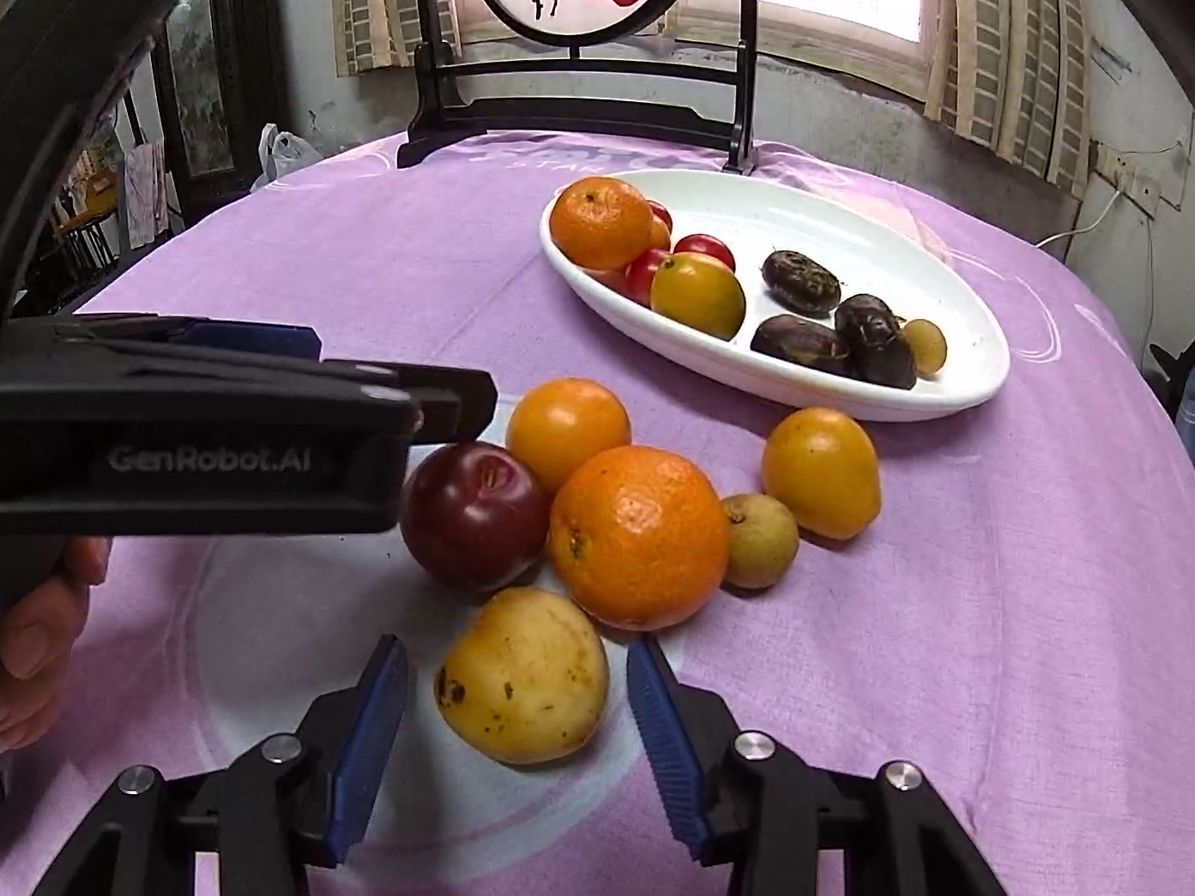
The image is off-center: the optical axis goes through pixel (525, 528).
Express the location of the dark red plum relative to the camera as a 3D vector in cm, with the axes being x right, y down, z forward.
=> -1.1, -0.1, 12.6
